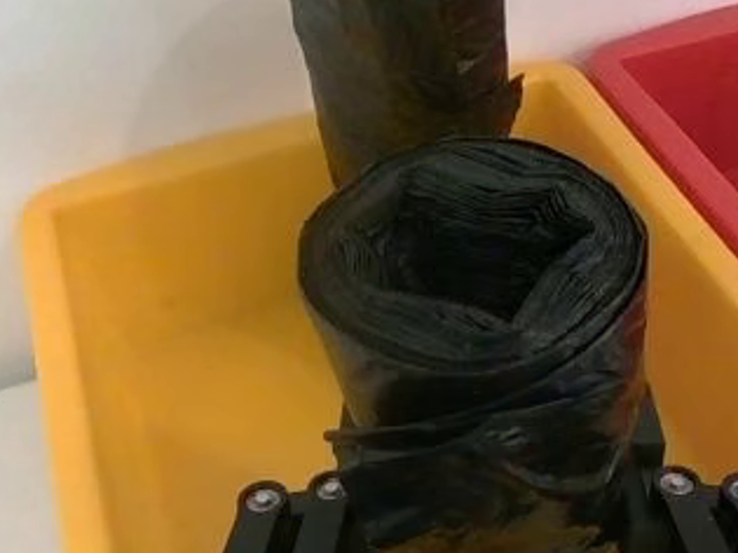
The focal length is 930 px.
- Please report the distance between the lens and the point at (38, 305). Report lengths in centimeters.
- 24.8 cm
- For this image, determine the depth of the point at (640, 115). Report lengths in centimeters.
- 29.2 cm
- How much distance separates the camera from the point at (99, 62)? Report lengths in centimeters.
- 25.4 cm
- Looking at this photo, what's the depth of the point at (270, 130)? Report lengths in centimeters.
- 28.0 cm
- Give the depth of the point at (108, 120) relative to the camera. Report lengths in centimeters.
- 26.8 cm
- How far off is the point at (537, 118) from whoever took this picture? Report lengths in centimeters.
- 31.5 cm
- What's the spatial distance between the point at (108, 120) and the point at (270, 130)? Report lengths in centimeters.
- 4.5 cm
